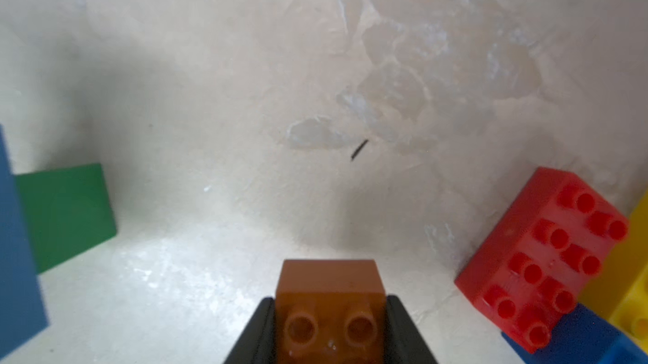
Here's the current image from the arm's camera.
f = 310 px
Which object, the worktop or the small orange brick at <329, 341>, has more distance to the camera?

The worktop

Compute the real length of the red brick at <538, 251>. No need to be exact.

About 0.06 m

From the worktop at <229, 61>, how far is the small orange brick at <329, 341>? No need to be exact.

About 0.11 m

